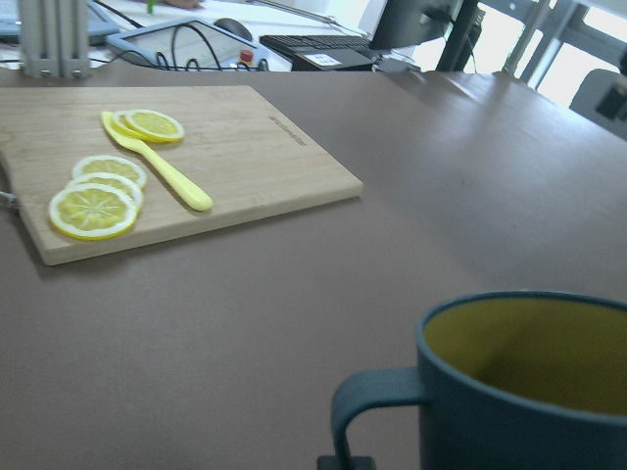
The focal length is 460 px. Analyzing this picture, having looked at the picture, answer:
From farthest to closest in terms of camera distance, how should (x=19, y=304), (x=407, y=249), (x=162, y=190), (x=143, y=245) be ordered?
(x=407, y=249), (x=162, y=190), (x=143, y=245), (x=19, y=304)

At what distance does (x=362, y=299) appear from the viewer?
1.291 ft

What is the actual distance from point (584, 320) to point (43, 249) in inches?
12.43

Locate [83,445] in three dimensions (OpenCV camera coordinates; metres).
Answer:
(-0.120, 0.109, 0.237)

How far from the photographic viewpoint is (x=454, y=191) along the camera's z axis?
0.62 m

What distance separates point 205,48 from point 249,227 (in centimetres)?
68.7

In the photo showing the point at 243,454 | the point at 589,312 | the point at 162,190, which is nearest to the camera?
the point at 589,312

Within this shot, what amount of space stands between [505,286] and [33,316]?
0.42 metres

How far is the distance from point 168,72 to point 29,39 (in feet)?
0.58

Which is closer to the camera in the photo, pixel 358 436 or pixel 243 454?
pixel 243 454

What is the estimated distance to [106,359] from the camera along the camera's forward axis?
0.28m

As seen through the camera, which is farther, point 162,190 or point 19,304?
point 162,190

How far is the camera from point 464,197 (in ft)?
2.02

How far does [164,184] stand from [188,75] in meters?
0.30

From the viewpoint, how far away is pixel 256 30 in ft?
4.14

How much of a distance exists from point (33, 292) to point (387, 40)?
760 millimetres

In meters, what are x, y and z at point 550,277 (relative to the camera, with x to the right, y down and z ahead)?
(0.270, 0.046, 0.521)

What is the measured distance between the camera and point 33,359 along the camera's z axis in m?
0.26

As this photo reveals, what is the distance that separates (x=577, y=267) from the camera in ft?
1.84

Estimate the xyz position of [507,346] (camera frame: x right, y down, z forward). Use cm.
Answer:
(6.2, 3.5, 14.6)

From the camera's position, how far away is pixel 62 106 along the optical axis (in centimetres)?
45.1

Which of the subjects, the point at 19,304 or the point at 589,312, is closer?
the point at 589,312

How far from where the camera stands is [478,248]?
0.52 metres
